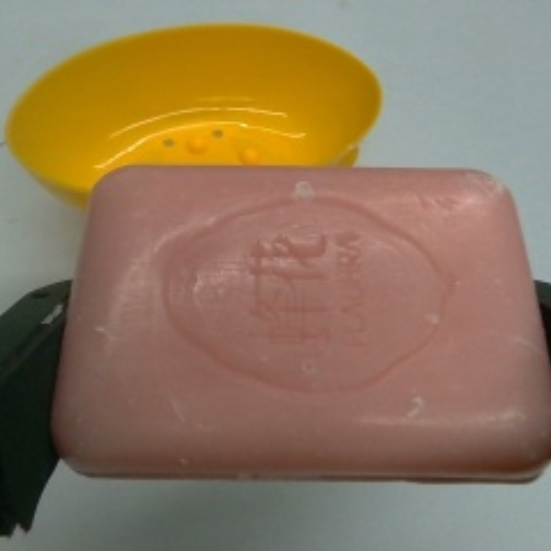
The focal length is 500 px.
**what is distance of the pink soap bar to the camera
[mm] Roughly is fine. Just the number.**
68

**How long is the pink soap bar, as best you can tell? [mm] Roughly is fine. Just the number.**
68

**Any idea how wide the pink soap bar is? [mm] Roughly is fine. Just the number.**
45

